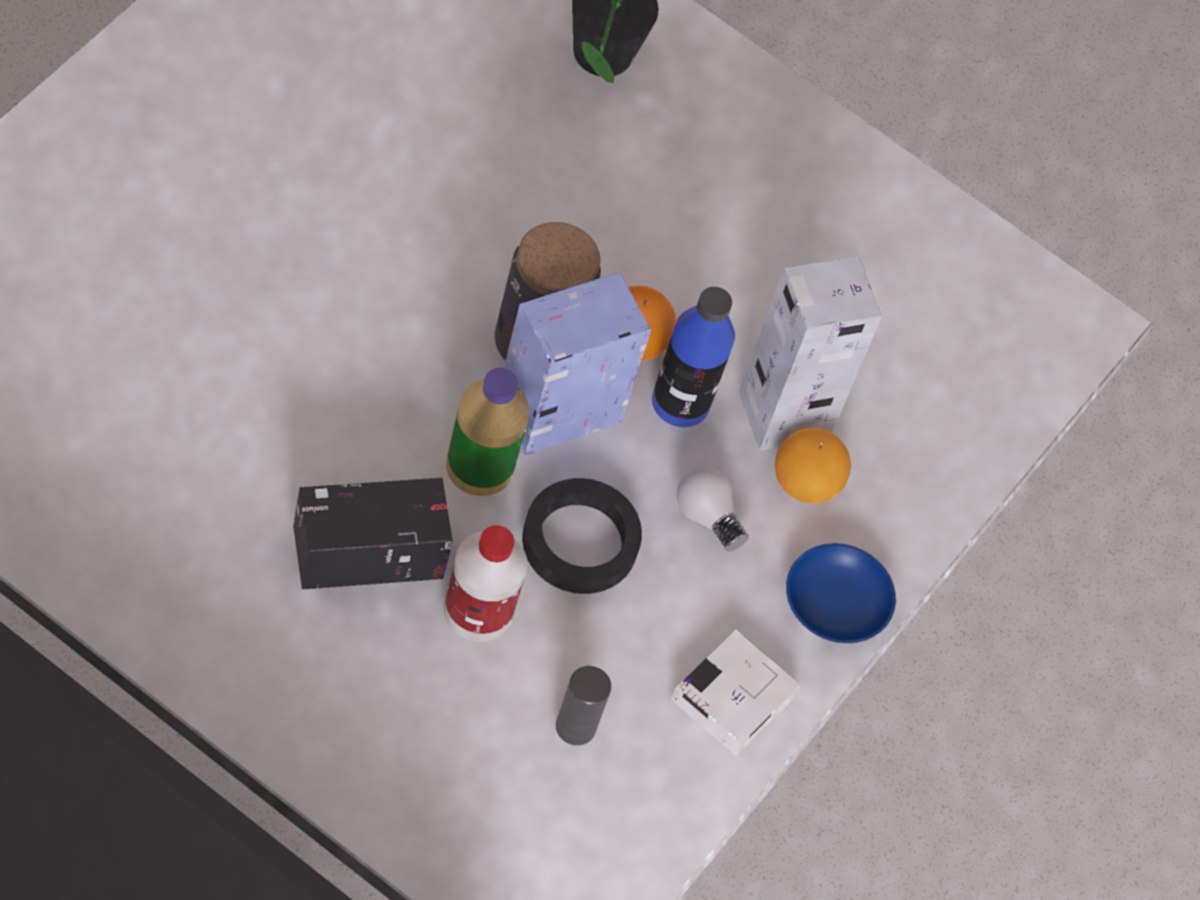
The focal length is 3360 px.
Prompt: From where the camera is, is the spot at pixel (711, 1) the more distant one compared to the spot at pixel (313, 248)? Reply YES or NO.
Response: YES

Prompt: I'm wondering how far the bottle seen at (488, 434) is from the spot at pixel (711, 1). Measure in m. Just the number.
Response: 1.69

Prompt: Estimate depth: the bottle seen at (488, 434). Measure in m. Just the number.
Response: 2.96

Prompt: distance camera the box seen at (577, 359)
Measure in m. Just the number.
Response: 2.96

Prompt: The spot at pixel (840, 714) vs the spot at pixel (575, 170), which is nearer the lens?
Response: spot at pixel (575, 170)

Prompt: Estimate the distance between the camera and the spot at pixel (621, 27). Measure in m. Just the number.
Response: 3.25

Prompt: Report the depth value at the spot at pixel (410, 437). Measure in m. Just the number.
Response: 3.07

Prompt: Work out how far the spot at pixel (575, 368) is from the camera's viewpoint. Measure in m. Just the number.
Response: 2.97

